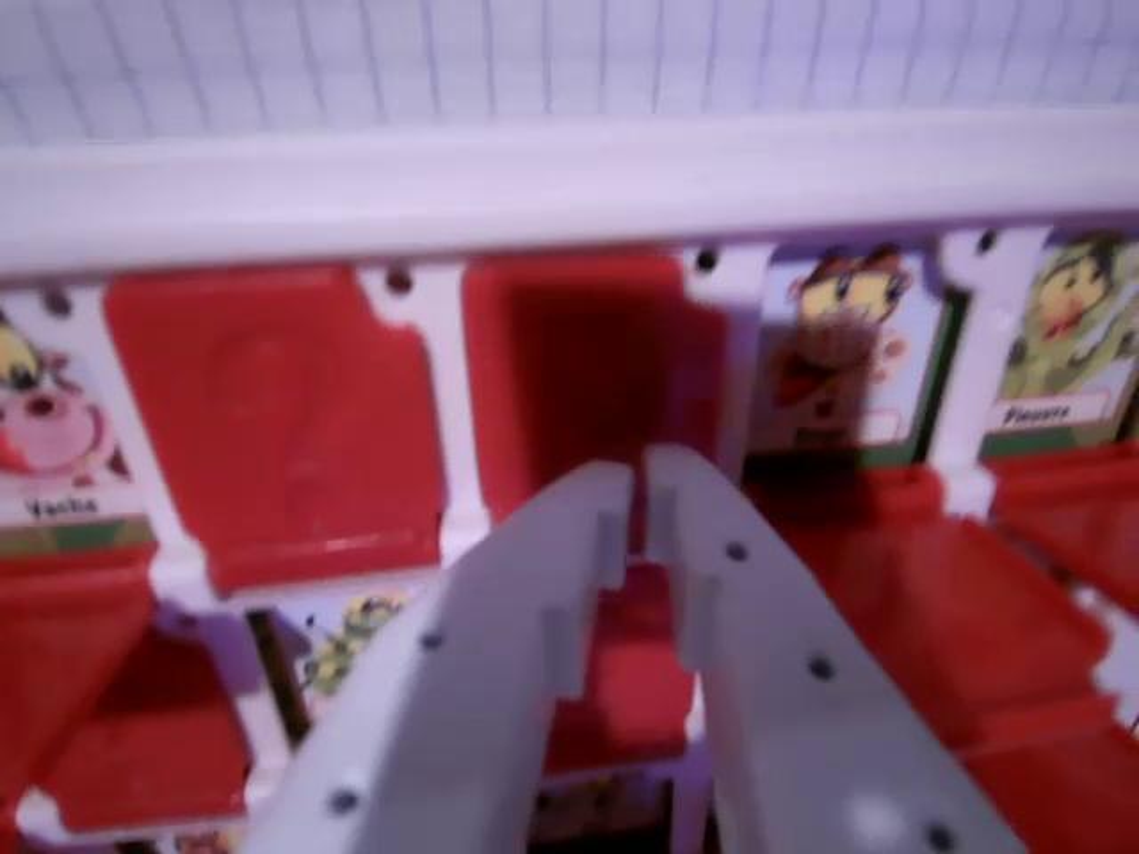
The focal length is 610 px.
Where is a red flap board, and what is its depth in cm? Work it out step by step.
Location: (287, 404)
Opposite edges: (151, 437), (431, 400)
Size in pixels = sqrt((431 - 151)**2 + (437 - 400)**2) = 282 px
True size ~ 2.8 cm
Depth = focal length * true size / size in pixels = 610 * 2.8 / 282 = 6.1 cm
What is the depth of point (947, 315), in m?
0.076
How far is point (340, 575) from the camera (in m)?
0.071
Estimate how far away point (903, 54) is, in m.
0.058
